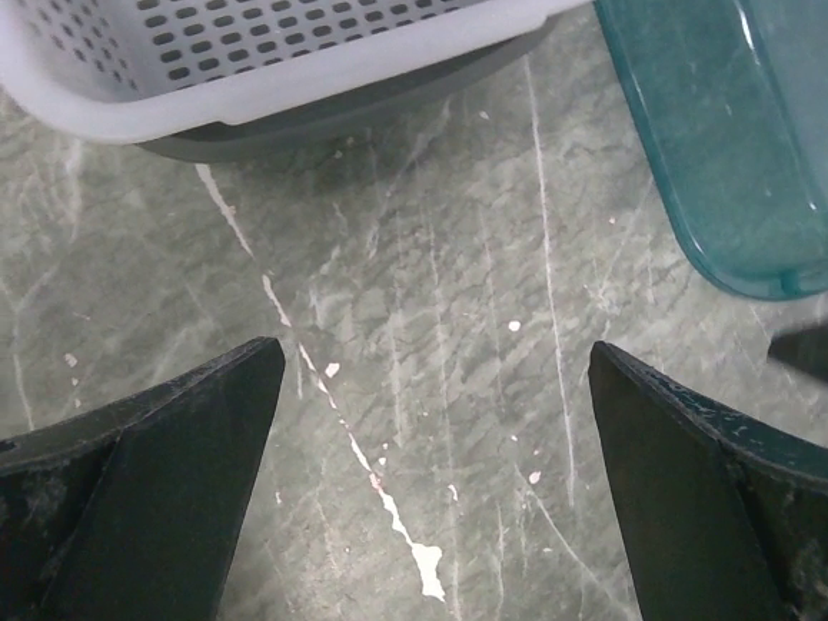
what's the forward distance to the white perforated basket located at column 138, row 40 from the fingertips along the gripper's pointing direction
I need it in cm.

19.9 cm

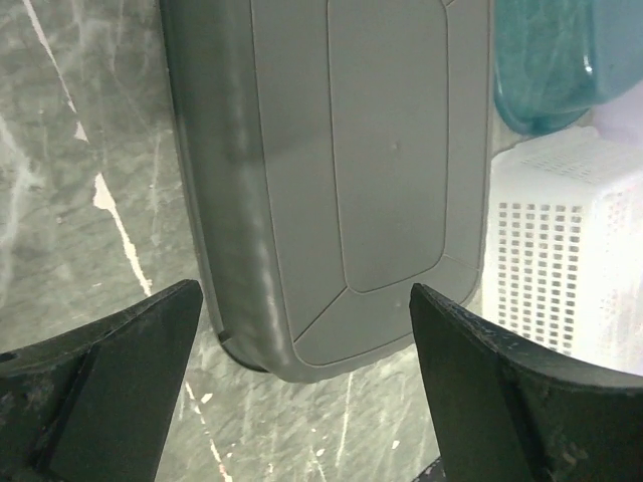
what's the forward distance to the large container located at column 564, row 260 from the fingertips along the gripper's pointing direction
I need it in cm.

16.8 cm

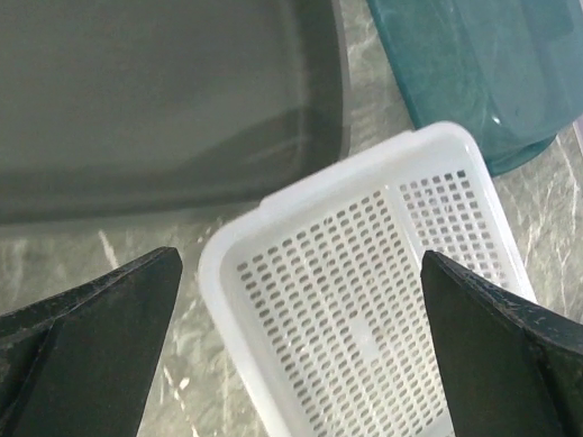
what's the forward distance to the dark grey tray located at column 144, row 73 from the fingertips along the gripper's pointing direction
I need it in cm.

23.8 cm

